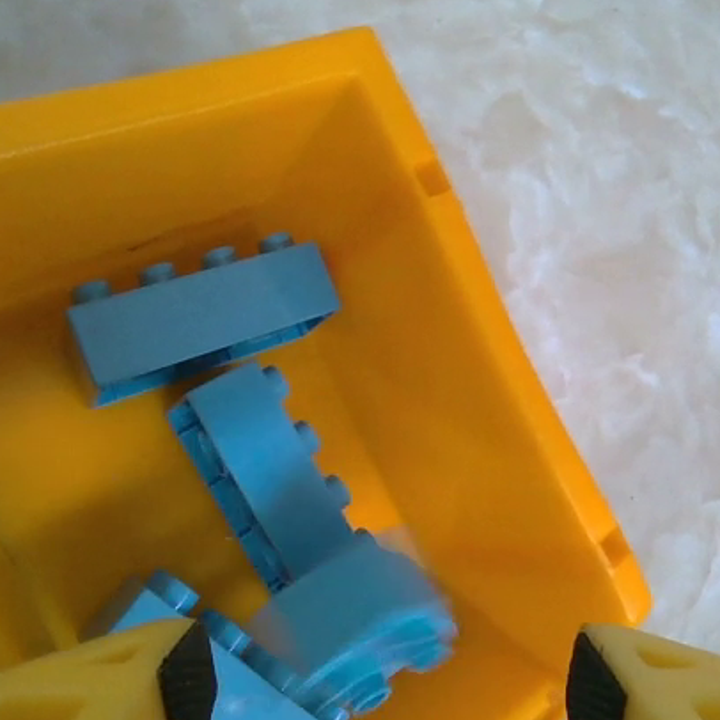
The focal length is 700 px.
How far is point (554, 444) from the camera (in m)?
0.150
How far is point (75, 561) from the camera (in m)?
0.174
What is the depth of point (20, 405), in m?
0.173
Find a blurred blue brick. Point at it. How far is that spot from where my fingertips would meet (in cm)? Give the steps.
Where the fingertips would meet: at (389, 656), depth ≈ 9.4 cm
Blurred blue brick: at (360, 618), depth ≈ 15.0 cm
Ahead = object depth - fingertip depth = 15.0 - 9.4 = 5.6 cm
Right of the fingertips ≈ -0.6 cm
Down from the fingertips ≈ 1.2 cm
Distance = sqrt(ahead^2 + right^2 + down^2) = sqrt(5.6^2 + (-0.6)^2 + 1.2^2) = 5.8 cm
